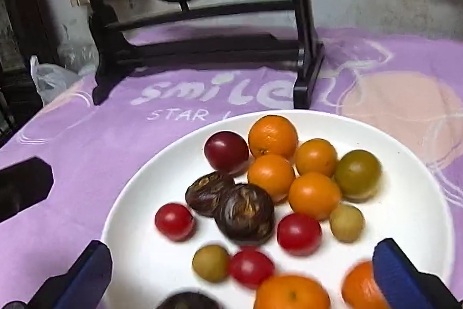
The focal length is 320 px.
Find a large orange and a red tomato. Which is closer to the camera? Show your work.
Large orange: pixel (292, 308), depth ≈ 14.8 cm
Red tomato: pixel (251, 267), depth ≈ 18.2 cm
Comparison: 14.8 < 18.2
Answer: large orange
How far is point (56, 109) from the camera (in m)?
0.467
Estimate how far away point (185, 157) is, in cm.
28.9
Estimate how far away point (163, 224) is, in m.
0.224
